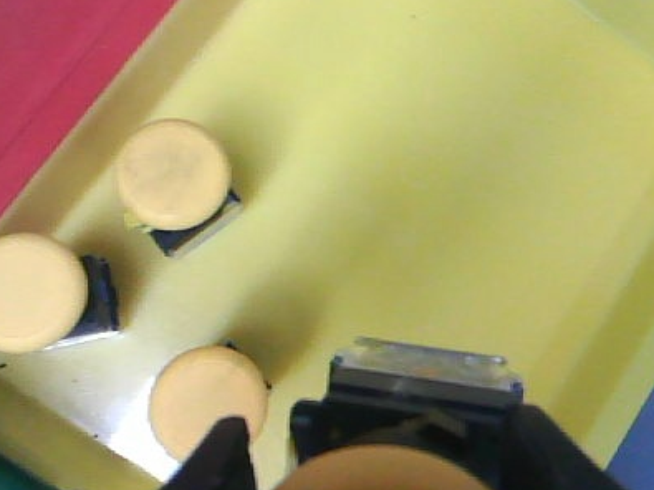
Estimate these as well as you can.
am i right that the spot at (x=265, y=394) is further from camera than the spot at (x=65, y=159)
no
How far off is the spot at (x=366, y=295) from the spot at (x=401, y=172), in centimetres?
Straight line: 5.7 cm.
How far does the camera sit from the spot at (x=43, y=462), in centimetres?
30.0 cm.
